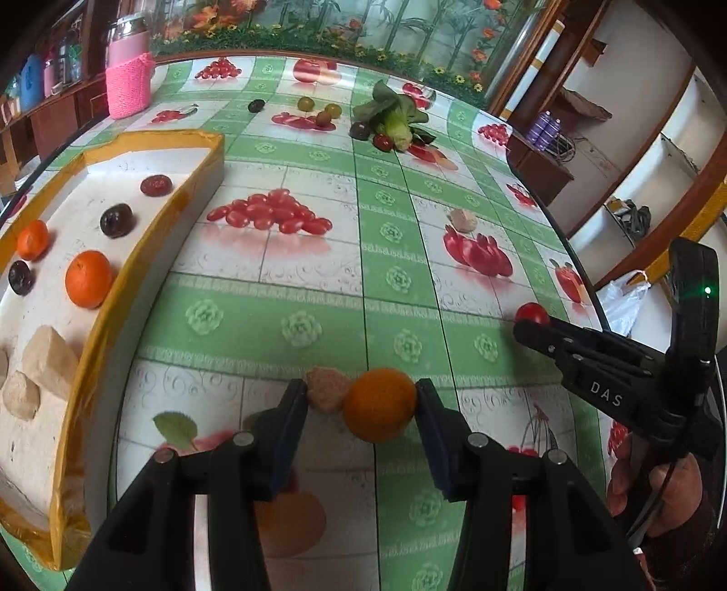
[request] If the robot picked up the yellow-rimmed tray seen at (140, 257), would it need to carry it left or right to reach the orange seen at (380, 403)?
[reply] Right
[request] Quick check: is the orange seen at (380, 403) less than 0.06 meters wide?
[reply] Yep
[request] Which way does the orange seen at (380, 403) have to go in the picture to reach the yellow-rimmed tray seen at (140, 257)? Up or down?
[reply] Up
